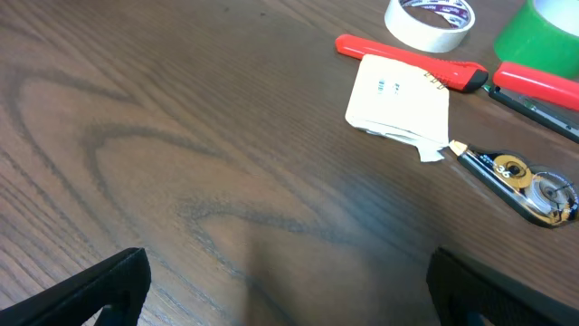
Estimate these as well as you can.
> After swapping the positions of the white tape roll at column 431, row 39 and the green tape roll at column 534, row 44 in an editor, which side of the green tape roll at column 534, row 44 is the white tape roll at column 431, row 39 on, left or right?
right
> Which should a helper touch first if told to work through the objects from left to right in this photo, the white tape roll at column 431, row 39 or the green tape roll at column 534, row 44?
the white tape roll
